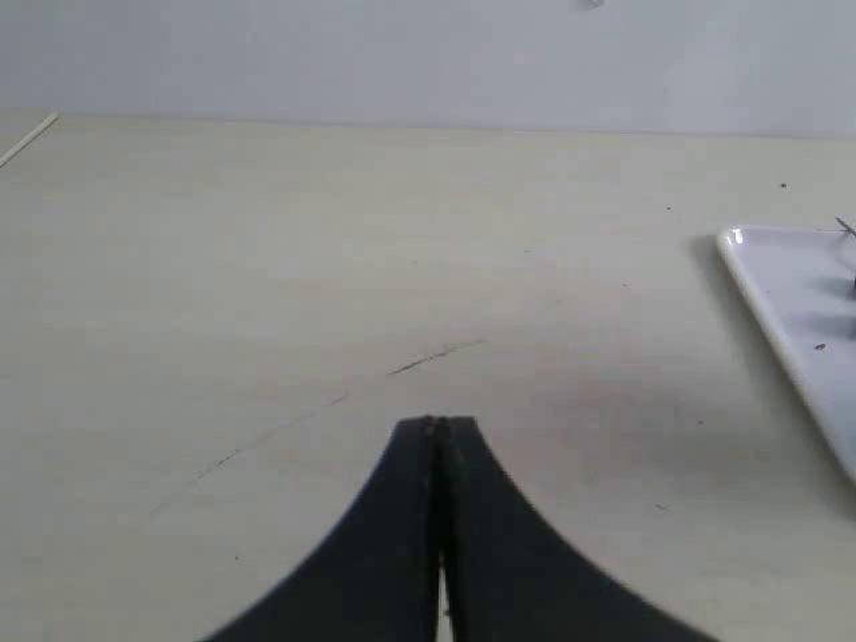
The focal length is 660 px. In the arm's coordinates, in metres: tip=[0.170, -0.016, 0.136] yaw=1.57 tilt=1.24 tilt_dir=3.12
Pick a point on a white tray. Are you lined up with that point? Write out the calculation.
White tray: at (795, 274)
Spot straight below the gripper: below the image
Offset right in the image: about 0.270 m
Offset up in the image: about 0.296 m
Image right, in the arm's axes = (cos(yaw), sin(yaw)) = (cos(1.57), sin(1.57)) = (0.001, 1.000)
Image up, in the arm's axes = (-sin(yaw), cos(yaw)) = (-1.000, 0.001)
Move = offset right * image right + offset up * image up = 0.270 * (0.001, 1.000) + 0.296 * (-1.000, 0.001) = (-0.296, 0.270) m
New position = tip + move = (0.170, -0.016) + (-0.296, 0.270) = (-0.126, 0.254) m
Distance to move = sqrt((-0.296)^2 + 0.270^2) = 0.401 m
Lined up (within 0.02 m)? 0.401 >= 0.02, so no
